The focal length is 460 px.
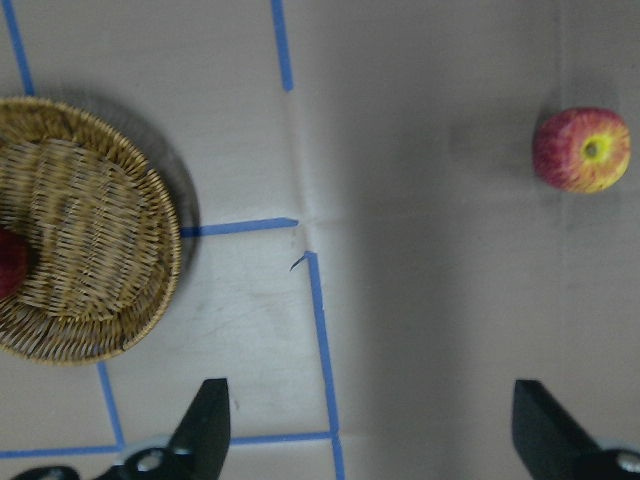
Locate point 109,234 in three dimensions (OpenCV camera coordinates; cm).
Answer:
(-20.7, -0.4, 44.5)

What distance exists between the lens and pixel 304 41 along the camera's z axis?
15.98 inches

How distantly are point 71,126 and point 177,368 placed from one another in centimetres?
25.5

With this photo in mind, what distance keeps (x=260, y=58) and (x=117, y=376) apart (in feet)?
1.156

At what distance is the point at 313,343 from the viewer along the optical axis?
0.468 m

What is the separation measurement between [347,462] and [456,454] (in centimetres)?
11.6

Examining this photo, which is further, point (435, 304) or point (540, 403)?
point (435, 304)

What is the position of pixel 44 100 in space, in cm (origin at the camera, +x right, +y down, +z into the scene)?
(-23.2, -11.5, 38.2)

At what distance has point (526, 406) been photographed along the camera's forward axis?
0.446 feet

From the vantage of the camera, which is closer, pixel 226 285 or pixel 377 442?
pixel 226 285

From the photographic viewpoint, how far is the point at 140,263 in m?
0.450

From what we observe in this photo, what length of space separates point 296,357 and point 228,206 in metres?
0.168

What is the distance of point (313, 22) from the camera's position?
402 mm

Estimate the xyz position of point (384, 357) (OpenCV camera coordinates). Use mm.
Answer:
(61, 120, 469)

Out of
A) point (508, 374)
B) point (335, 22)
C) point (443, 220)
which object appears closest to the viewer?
point (335, 22)

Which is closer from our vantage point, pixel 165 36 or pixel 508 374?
pixel 165 36

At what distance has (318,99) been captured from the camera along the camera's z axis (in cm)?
41.6

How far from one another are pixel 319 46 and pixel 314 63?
0.049 ft

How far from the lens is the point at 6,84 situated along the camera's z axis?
0.422 m

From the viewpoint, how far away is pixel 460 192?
1.410 ft

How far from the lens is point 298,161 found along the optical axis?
42.9cm

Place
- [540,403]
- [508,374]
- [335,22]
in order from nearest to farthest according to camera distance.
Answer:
[540,403], [335,22], [508,374]

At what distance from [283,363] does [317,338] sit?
4.5 centimetres
